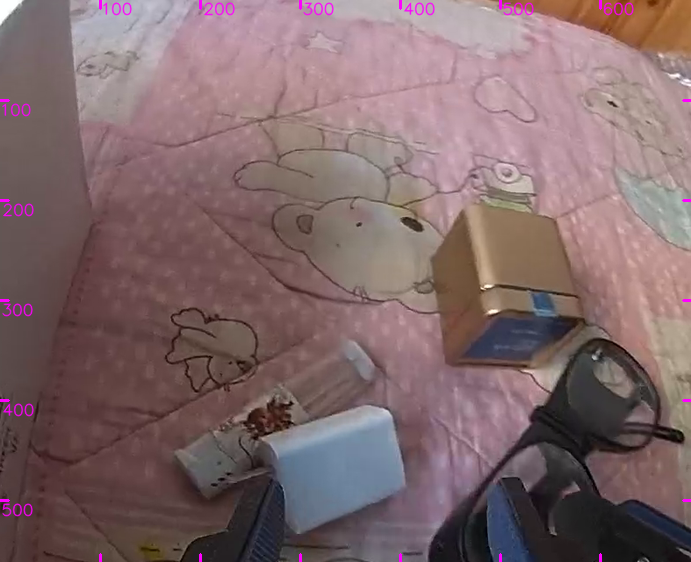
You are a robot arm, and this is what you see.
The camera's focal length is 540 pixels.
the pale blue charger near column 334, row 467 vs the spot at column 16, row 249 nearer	spot at column 16, row 249
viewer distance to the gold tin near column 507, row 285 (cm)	19.5
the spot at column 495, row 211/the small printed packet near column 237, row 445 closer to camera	small printed packet near column 237, row 445
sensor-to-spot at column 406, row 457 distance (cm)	19.5
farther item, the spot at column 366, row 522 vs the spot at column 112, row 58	spot at column 112, row 58
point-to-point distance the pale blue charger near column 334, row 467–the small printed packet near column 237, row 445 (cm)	3.5
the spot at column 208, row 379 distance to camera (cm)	19.5
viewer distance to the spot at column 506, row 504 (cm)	10.1
